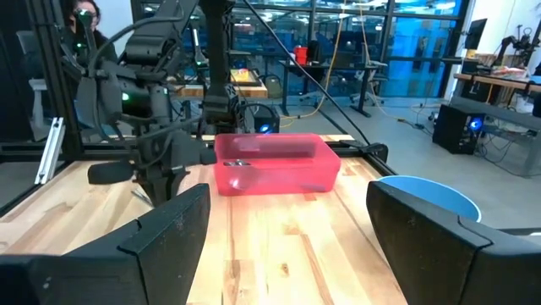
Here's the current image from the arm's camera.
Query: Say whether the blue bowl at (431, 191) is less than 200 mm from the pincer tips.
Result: Nope.
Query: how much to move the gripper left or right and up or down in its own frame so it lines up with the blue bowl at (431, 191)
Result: Right 263 mm; down 171 mm.
